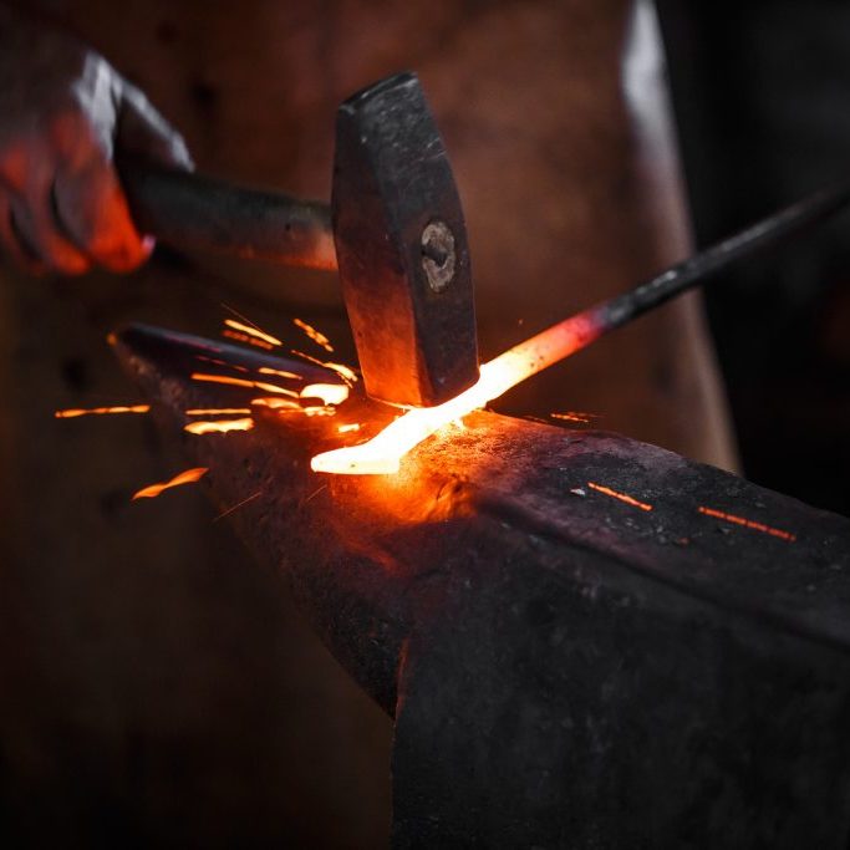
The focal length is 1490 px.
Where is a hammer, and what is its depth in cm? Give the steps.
Pixel: (352, 239)
Edges: (123, 159), (474, 314)
Size in the image = √((474 − 123)² + (314 − 159)²) = 384 px
Real size ≈ 13.6 cm
Distance = focal length × real size / size in the image = 1490 × 13.6 / 384 = 52.8 cm
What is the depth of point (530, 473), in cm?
51.8
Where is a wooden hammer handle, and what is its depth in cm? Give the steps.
Pixel: (227, 215)
Edges: (125, 188), (331, 245)
Size in the image = √((331 − 125)² + (245 − 188)²) = 214 px
Real size ≈ 8.7 cm
Distance = focal length × real size / size in the image = 1490 × 8.7 / 214 = 60.6 cm
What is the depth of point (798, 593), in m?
0.459
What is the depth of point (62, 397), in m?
0.889
